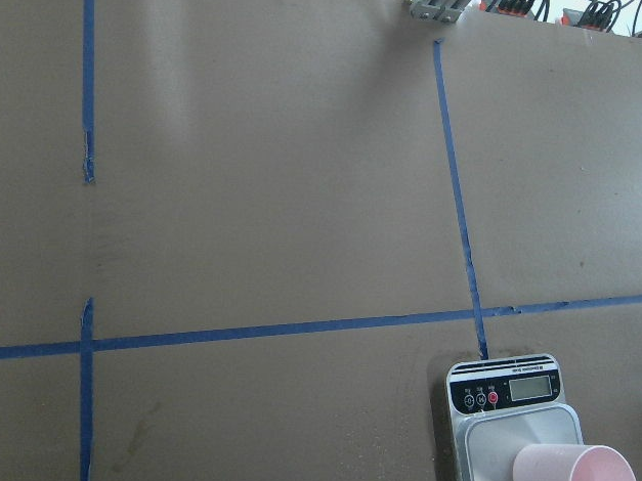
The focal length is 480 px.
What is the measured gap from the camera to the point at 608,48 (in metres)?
0.716

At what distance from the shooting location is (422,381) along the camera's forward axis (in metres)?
0.500

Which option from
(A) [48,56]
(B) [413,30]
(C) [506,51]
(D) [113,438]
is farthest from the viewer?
(C) [506,51]

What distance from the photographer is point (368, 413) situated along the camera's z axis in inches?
18.61

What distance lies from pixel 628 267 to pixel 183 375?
1.884 feet

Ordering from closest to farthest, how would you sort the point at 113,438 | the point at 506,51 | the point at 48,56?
the point at 113,438
the point at 48,56
the point at 506,51

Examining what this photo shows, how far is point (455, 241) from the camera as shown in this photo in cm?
55.2

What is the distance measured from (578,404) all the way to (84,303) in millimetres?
545

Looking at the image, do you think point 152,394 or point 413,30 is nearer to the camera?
point 152,394

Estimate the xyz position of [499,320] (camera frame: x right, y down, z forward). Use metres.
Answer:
(0.205, 0.092, 0.547)

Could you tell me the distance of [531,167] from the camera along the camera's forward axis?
2.017 feet

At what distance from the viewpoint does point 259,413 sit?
0.440 m

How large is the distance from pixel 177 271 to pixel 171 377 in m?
0.095

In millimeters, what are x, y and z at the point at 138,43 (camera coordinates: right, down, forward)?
(-185, -200, 484)

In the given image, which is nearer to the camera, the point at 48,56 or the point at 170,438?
the point at 170,438

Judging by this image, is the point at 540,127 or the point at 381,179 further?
the point at 540,127

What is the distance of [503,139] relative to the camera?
0.609m

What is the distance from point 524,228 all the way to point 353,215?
0.228 meters

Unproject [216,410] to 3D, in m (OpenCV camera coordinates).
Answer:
(-0.094, 0.154, 0.429)

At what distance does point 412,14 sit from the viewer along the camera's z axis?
0.604m

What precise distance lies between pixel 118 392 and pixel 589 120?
0.678 m

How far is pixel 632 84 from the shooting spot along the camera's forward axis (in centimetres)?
71.6

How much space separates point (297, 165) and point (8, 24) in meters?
0.303
